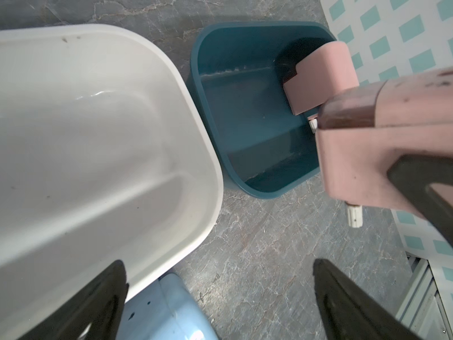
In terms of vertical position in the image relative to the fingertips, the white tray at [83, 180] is further up.
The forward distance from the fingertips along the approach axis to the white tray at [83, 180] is 8.0 cm.
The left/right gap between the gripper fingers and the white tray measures 11.7 cm left.
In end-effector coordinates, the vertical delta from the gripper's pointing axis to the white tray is 0.2 cm up.
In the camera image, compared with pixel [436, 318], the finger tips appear higher.
